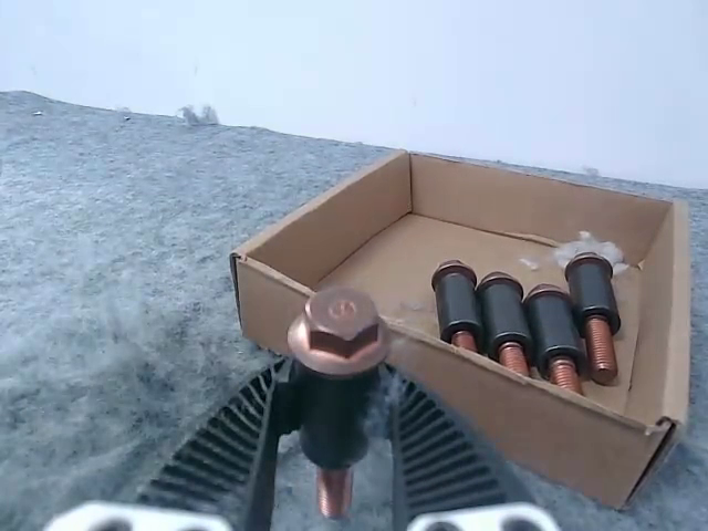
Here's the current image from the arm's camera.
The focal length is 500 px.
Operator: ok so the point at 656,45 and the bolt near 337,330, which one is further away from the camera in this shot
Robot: Looks like the point at 656,45.
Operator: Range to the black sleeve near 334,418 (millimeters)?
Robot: 111 mm.
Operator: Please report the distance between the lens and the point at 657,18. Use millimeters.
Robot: 307 mm from the camera.
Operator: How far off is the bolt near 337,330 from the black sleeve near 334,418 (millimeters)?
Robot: Estimated: 22 mm.
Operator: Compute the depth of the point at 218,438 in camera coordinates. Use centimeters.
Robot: Maybe 9.2 cm.
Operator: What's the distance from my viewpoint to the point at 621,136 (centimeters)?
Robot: It's roughly 34.8 cm from the lens.
